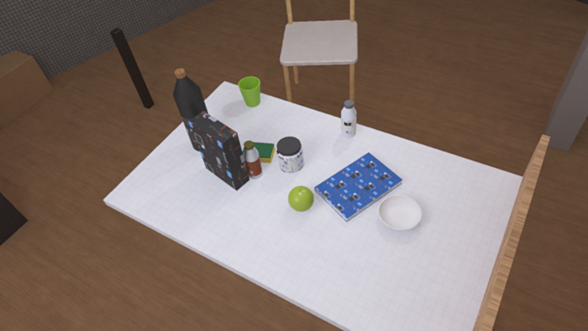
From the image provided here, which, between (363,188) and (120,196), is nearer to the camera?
(363,188)

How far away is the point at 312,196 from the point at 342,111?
0.33m

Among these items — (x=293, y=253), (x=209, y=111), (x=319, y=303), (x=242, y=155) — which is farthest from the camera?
(x=209, y=111)

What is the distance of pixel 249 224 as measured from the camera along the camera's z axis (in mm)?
1311

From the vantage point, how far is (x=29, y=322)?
2071mm

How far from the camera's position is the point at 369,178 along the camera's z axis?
4.455 ft

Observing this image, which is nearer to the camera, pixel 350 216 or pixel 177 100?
pixel 350 216

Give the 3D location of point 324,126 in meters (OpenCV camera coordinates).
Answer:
(0.108, -0.139, 1.556)

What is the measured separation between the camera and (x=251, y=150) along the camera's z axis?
1.34m

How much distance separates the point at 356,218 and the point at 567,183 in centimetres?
161.5

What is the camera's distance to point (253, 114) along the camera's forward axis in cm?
163.2

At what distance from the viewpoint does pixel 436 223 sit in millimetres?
1254

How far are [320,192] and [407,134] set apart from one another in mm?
1464

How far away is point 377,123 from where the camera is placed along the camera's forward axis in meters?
2.73

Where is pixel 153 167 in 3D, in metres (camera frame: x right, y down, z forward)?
(-0.480, 0.006, 1.502)

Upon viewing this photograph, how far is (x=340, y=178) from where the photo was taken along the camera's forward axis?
136.8cm

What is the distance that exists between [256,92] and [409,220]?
721 mm
